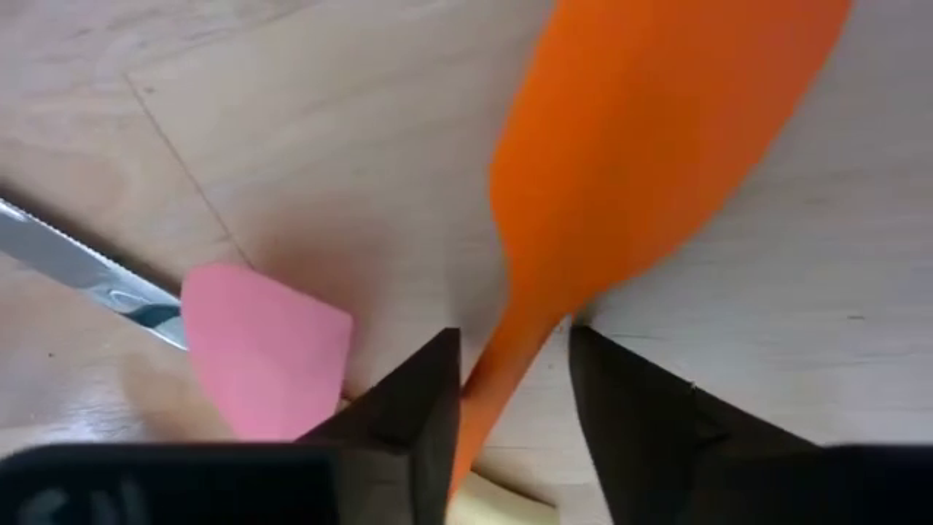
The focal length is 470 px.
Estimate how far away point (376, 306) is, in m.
0.103
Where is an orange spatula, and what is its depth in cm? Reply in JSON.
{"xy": [643, 139], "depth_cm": 6.8}
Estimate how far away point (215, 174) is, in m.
0.088
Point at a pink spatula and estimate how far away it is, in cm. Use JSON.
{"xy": [267, 350], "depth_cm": 10.2}
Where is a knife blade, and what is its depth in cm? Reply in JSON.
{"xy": [79, 263], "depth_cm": 11.0}
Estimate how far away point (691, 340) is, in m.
0.093
